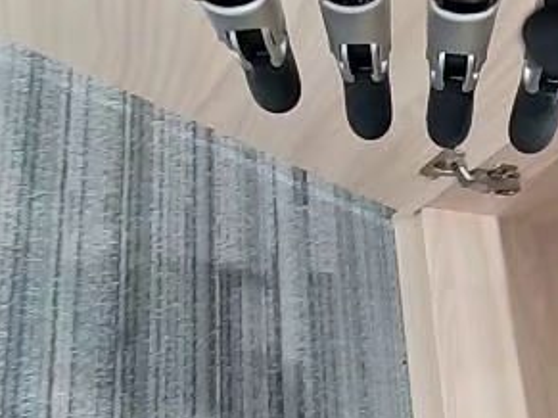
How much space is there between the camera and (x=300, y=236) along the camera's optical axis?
0.661 m

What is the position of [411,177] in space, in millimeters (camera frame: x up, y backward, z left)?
(33, -597, -133)

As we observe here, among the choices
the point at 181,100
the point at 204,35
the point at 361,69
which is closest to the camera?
the point at 361,69

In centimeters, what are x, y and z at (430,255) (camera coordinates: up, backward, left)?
(-4.9, -63.1, -16.3)

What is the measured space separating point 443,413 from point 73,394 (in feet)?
1.101

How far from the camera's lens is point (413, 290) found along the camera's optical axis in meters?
0.645

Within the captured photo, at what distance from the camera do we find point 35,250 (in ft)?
1.902

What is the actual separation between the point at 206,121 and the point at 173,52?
88mm

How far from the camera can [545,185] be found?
576 mm

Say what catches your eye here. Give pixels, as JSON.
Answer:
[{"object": "small hinge plate", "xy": [472, 173]}]

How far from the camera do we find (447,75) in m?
0.165

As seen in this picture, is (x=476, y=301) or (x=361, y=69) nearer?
(x=361, y=69)

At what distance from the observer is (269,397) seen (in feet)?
1.929

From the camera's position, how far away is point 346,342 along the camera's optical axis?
24.89 inches

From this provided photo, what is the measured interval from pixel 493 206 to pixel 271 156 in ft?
0.824

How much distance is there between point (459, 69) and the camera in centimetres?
16.2

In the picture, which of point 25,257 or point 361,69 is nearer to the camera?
point 361,69

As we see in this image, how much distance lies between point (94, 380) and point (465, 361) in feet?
1.152
